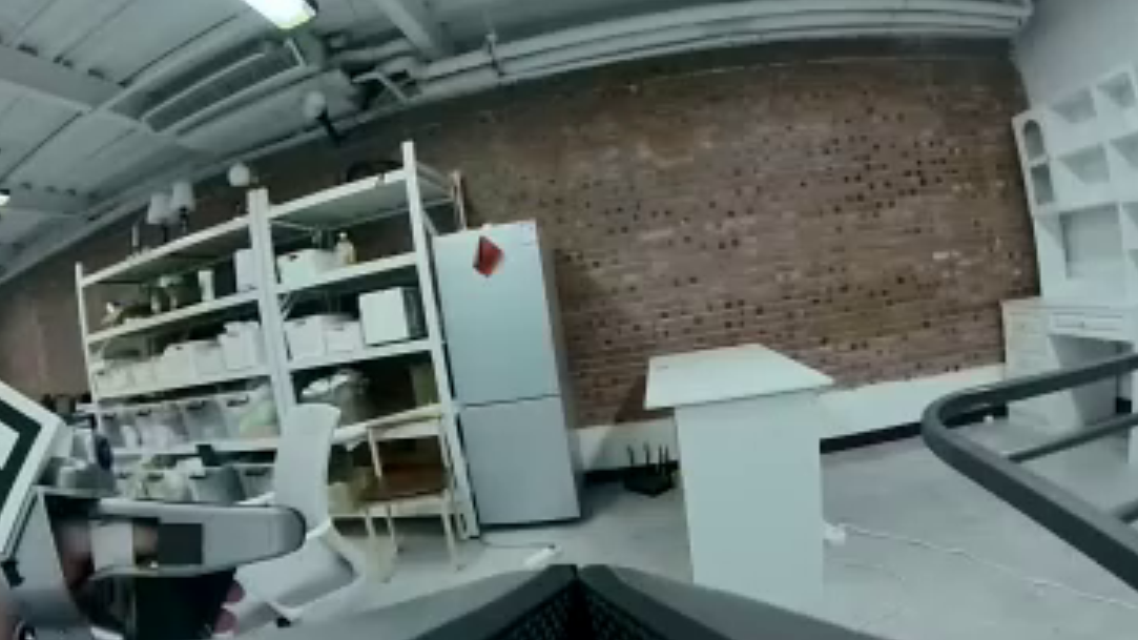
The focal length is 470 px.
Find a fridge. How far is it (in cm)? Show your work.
Position in the image: (502, 373)
Edge pixels: (453, 384), (565, 367)
Apparent size = sqrt((565 - 453)^2 + (384 - 367)^2) = 113 px
Actual size: about 55.4 cm
Distance from the camera = focal length * actual size / apparent size = 470 * 55.4 / 113 = 230.4 cm
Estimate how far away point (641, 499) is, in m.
2.46
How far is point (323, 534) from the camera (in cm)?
119.9
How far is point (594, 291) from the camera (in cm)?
276.6
